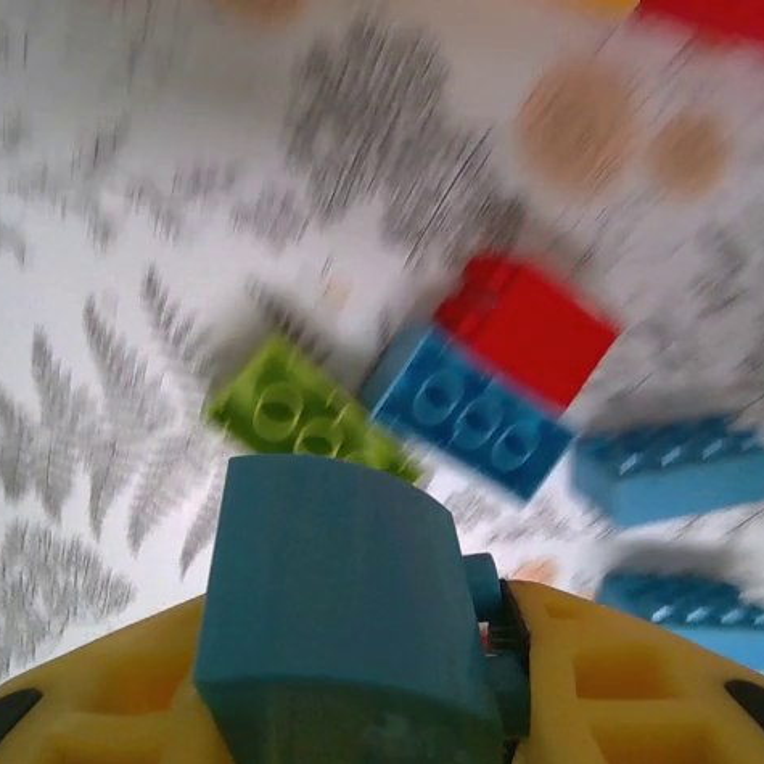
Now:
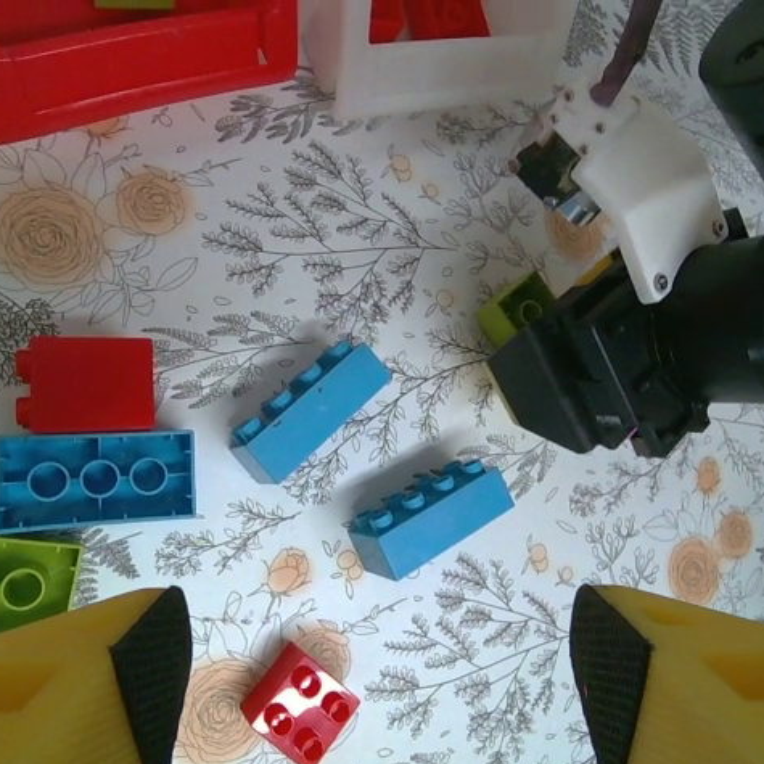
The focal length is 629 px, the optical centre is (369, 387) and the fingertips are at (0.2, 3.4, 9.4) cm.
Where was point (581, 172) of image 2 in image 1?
out of view
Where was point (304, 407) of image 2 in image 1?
[685, 480]
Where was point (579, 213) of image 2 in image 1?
out of view
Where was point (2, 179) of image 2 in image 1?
[582, 38]
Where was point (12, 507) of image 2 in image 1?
[398, 394]
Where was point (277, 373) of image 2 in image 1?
[655, 405]
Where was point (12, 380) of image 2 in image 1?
[448, 265]
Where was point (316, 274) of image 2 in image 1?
[759, 333]
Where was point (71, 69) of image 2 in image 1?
out of view
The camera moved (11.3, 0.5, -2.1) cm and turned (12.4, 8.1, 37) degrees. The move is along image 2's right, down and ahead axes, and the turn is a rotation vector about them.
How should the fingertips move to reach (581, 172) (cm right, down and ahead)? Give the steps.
Match in image 1: out of view, so can't triangulate
Estimated depth ~ 20.4 cm
Right of the camera = (x - centre x) * depth / focal length = (581 - 369) * 20.4 / 629 = 6.9 cm
Down from the camera = (y - centre y) * depth / focal length = (172 - 387) * 20.4 / 629 = -7.0 cm
From the fingertips = (right, down, depth) - fingertips = (6.9, -7.0, 20.4) - (0.2, 3.4, 9.4) = (6.7, -10.4, 11.0) cm
If I closed now, would that point be between the fingertips? no
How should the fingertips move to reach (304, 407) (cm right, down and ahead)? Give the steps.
Match in image 1: (685, 480)
Lens distortion: small
Without the rotation = (685, 480) rotated by (-12.4, -8.1, -37) degrees = (624, 427)
Disparity in x = 624 - 304 = 320 px
Pixels from centre = 624 - 369 = 255 px
Depth = (focal length * move right - pixels from centre * move ahead) / disparity = (629 * 11.3 - 255 * (-2.1)) / 320 = (7107.7 - (-535.5)) / 320 = 7643.2 / 320 = 23.9 cm
Right of the camera = (x - centre x) * depth / focal length = (304 - 369) * 23.9 / 629 = -2.5 cm
Down from the camera = (y - centre y) * depth / focal length = (407 - 387) * 23.9 / 629 = 0.8 cm
From the fingertips = (right, down, depth) - fingertips = (-2.5, 0.8, 23.9) - (0.2, 3.4, 9.4) = (-2.7, -2.6, 14.5) cm
If I closed now, would that point be between the fingertips? no
